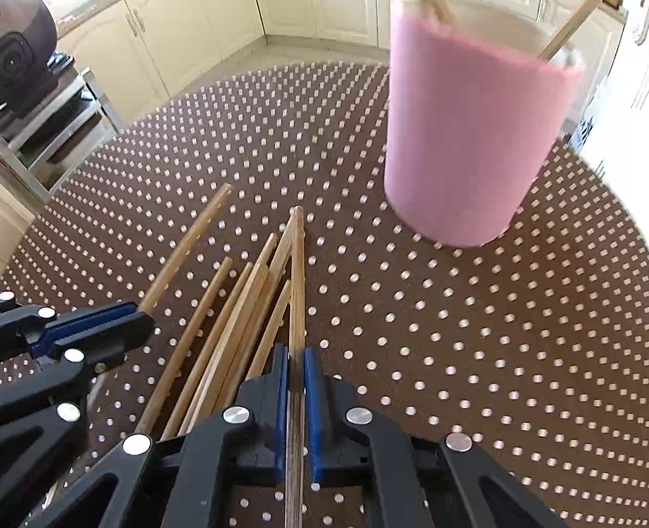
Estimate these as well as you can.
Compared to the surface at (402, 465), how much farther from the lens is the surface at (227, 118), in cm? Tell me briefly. Looks like 17.6 centimeters.
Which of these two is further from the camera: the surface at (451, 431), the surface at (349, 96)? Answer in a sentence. The surface at (349, 96) is farther.
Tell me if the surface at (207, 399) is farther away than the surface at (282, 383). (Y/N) Y
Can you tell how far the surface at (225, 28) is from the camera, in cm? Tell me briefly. 147.8 centimeters.
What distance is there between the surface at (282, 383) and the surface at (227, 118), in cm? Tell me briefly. Roughly 22.1 centimeters in a straight line.
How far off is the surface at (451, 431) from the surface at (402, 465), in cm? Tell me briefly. Roughly 7.4 centimeters in a straight line.
